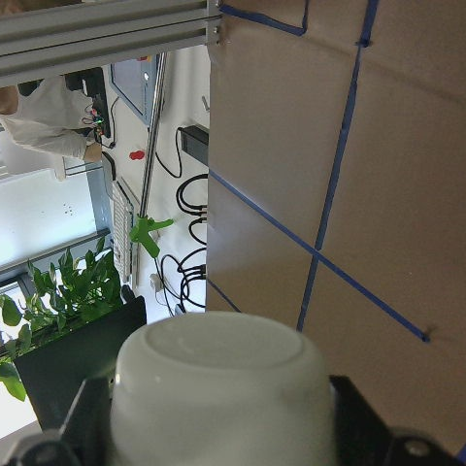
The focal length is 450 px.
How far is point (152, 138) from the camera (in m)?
0.888
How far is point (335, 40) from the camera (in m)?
0.432
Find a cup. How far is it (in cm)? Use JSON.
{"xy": [227, 388], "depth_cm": 11.3}
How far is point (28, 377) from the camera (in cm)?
98.1
